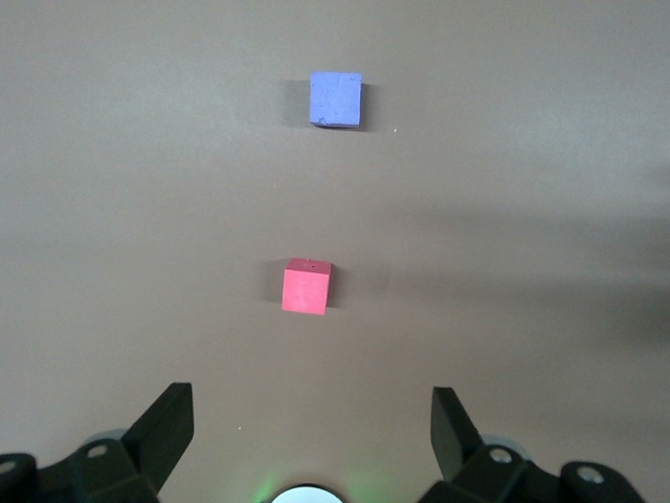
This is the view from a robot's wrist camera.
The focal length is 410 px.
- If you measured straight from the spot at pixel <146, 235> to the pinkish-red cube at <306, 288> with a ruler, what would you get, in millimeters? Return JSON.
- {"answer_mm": 255}
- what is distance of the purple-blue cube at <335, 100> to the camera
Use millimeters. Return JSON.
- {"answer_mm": 488}
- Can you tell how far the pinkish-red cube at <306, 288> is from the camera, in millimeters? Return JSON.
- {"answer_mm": 550}
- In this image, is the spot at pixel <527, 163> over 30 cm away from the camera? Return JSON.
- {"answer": true}
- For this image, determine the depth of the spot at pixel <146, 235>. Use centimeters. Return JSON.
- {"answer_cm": 59.5}
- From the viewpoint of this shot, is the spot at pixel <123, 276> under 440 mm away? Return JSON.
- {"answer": false}
